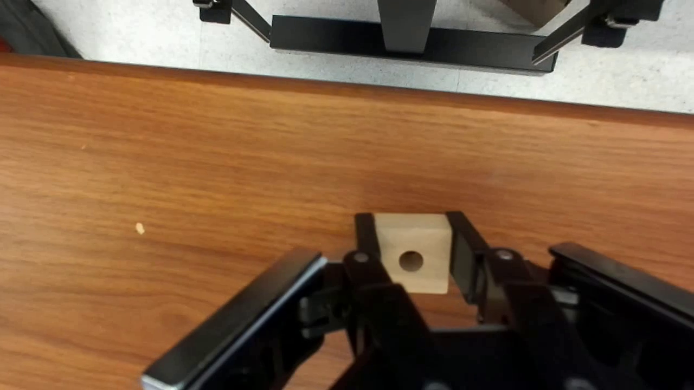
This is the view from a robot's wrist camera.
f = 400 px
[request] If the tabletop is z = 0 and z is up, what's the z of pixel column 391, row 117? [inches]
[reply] 0.0 inches
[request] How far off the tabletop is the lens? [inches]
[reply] 6.8 inches
